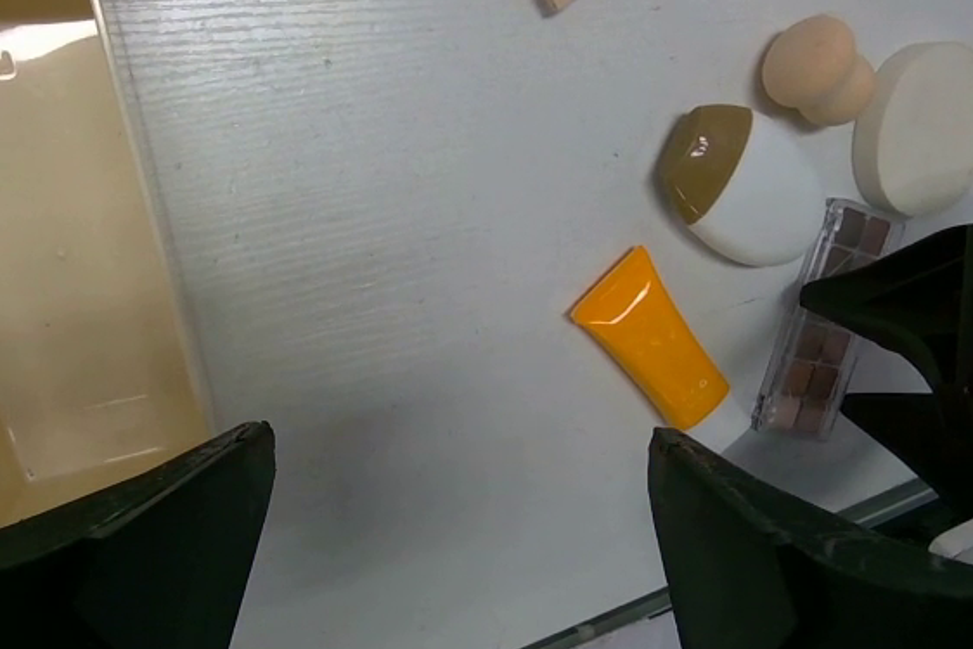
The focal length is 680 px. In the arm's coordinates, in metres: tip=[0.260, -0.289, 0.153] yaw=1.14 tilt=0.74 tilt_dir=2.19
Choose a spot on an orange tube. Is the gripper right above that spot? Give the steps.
Orange tube: at (627, 312)
Spot straight below the gripper: (327, 323)
Offset right in the picture: about 0.132 m
Offset up in the picture: about -0.003 m
Picture right, in the arm's axes = (cos(yaw), sin(yaw)) = (cos(1.14), sin(1.14)) = (0.418, 0.909)
Picture up, in the arm's axes = (-sin(yaw), cos(yaw)) = (-0.909, 0.418)
Move = offset right * picture right + offset up * picture up = 0.132 * (0.418, 0.909) + (-0.003) * (-0.909, 0.418) = (0.058, 0.119) m
Target = tip + move = (0.260, -0.289) + (0.058, 0.119) = (0.318, -0.170) m
Distance to move = sqrt(0.058^2 + 0.119^2) = 0.132 m
Lined up (within 0.02 m)? 0.132 >= 0.02, so no
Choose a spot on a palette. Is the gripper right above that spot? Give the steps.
Palette: at (812, 366)
Spot straight below the gripper: (327, 323)
Offset right in the picture: about 0.266 m
Offset up in the picture: about -0.045 m
Picture right, in the arm's axes = (cos(yaw), sin(yaw)) = (cos(1.14), sin(1.14)) = (0.418, 0.909)
Picture up, in the arm's axes = (-sin(yaw), cos(yaw)) = (-0.909, 0.418)
Move = offset right * picture right + offset up * picture up = 0.266 * (0.418, 0.909) + (-0.045) * (-0.909, 0.418) = (0.152, 0.223) m
Target = tip + move = (0.260, -0.289) + (0.152, 0.223) = (0.412, -0.066) m
Distance to move = sqrt(0.152^2 + 0.223^2) = 0.270 m
Lined up (within 0.02 m)? 0.270 >= 0.02, so no
